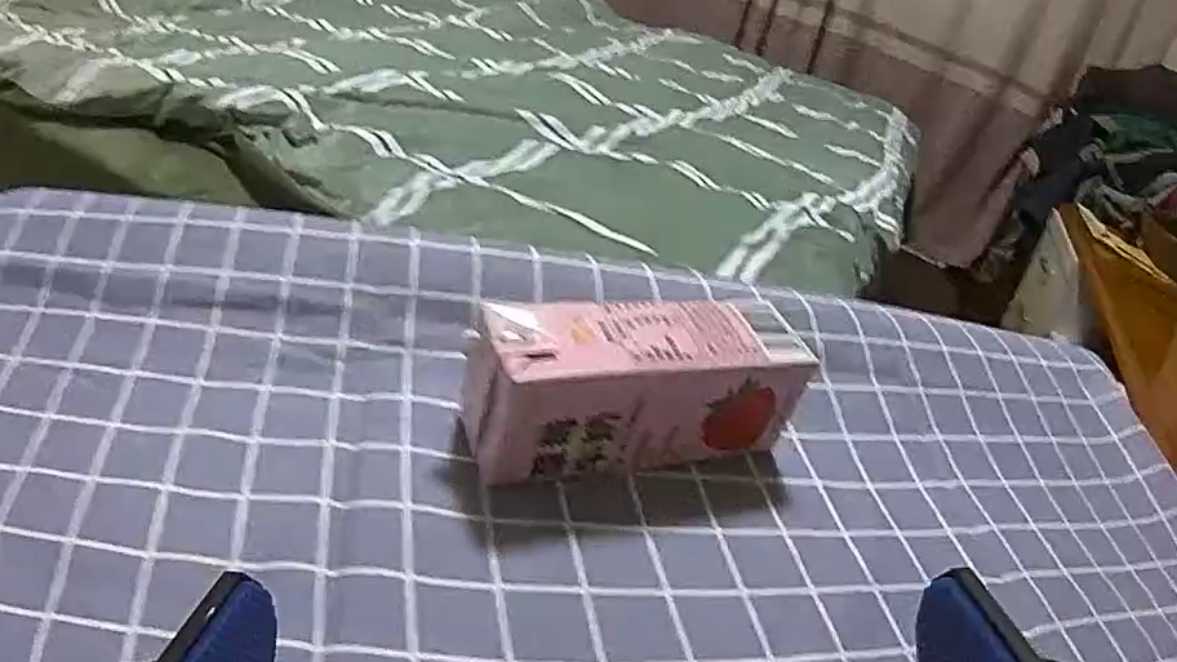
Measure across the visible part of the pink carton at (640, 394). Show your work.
True size ≈ 5.7 cm
Endpoints: (639, 303), (641, 467)
Size in the image = √((641 - 639)² + (467 - 303)²) = 164 px
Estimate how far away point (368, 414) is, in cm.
27.1
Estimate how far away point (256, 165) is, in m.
0.867
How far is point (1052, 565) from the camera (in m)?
0.284
